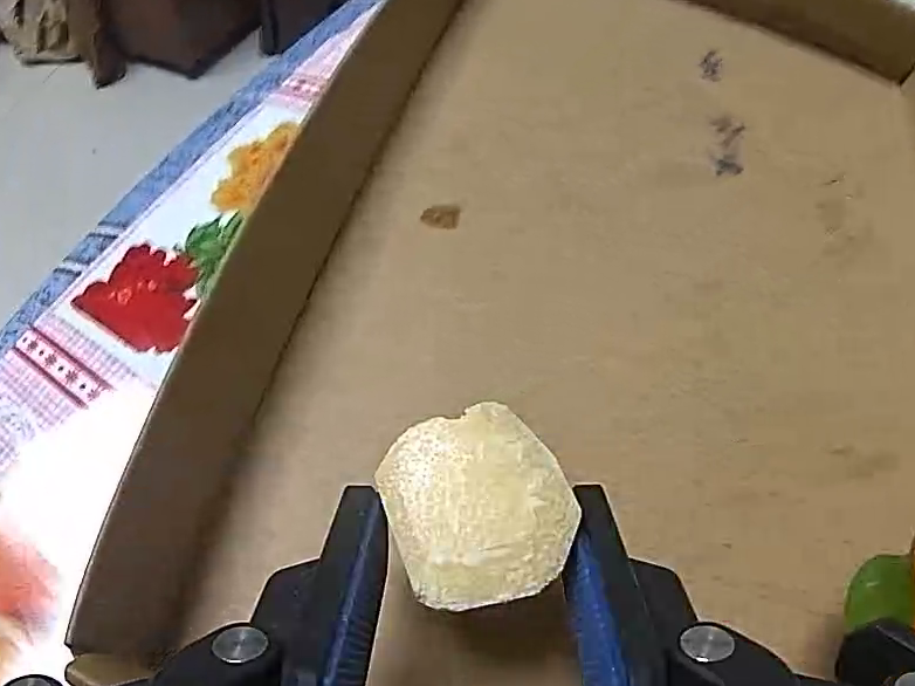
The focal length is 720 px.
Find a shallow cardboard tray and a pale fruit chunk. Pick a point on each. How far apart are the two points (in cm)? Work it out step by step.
Shallow cardboard tray: pixel (730, 258), depth: about 20.0 cm
Pale fruit chunk: pixel (477, 501), depth: about 10.3 cm
Offset in the image plane: about 8.7 cm
Depth offset = 20.0 - 10.3 = 9.7 cm
Distance = sqrt(offset in the image plane^2 + depth offset^2) = sqrt(8.7^2 + 9.7^2) = 13.0 cm
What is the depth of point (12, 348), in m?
0.169
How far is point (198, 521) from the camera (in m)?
0.142
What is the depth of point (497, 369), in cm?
17.5
